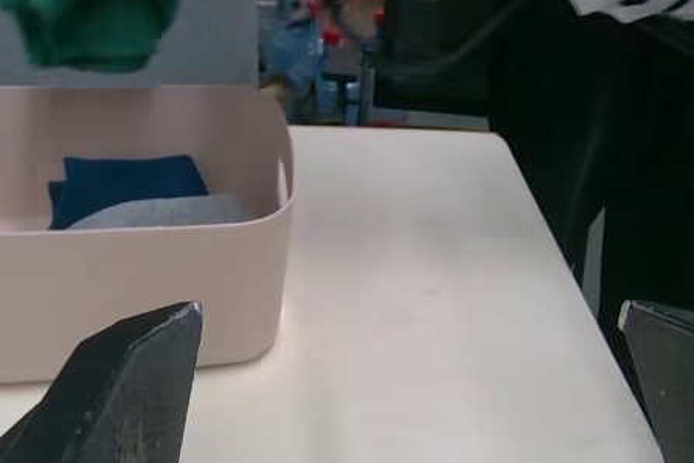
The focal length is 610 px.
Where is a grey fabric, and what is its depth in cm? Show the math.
Location: (210, 208)
Opposite edges: (80, 219), (243, 207)
Size in the image = sqrt((243 - 80)^2 + (219 - 207)^2) = 163 px
Real size ≈ 10.4 cm
Depth = focal length * real size / size in the image = 610 * 10.4 / 163 = 38.9 cm
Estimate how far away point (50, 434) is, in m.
0.061
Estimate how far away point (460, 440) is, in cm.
30.4
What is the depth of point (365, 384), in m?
0.331
